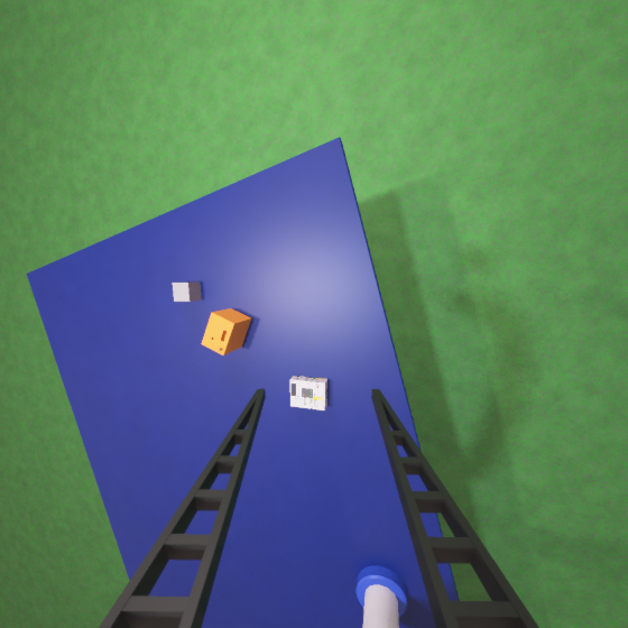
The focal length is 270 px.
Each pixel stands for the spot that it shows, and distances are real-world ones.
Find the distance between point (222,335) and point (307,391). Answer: 0.175 metres
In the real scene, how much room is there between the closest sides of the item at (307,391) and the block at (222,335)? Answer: 0.115 metres
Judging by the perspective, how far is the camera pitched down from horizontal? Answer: 73°
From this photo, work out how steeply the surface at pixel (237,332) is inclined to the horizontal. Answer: 89°
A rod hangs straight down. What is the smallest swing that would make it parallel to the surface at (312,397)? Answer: 90°
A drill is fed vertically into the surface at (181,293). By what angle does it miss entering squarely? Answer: 0°
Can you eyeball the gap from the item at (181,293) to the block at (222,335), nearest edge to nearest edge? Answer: 0.064 metres
